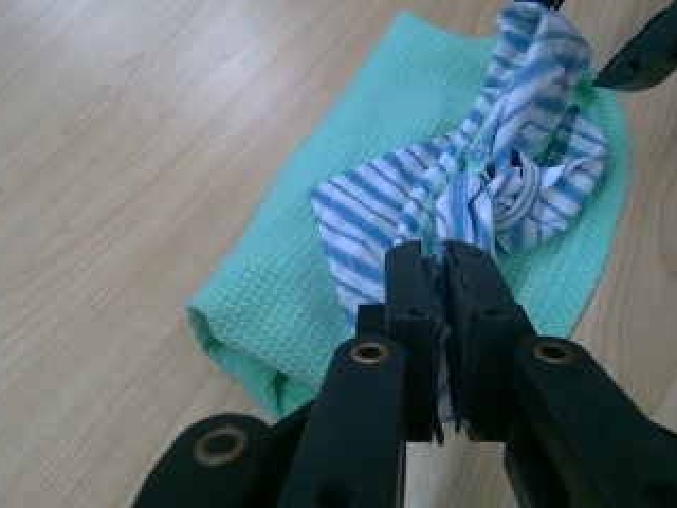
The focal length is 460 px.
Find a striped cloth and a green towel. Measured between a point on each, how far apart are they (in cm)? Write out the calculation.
Striped cloth: pixel (487, 185), depth ≈ 15.4 cm
Green towel: pixel (263, 310), depth ≈ 15.6 cm
Offset across the image ≈ 8.7 cm
Depth offset = 15.6 − 15.4 = 0.2 cm
Straight-line distance = √(offset across the image² + depth offset²) = √(8.7² + 0.2²) = 8.7 cm
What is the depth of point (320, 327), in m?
0.157
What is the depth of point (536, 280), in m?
0.163
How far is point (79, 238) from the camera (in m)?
0.199
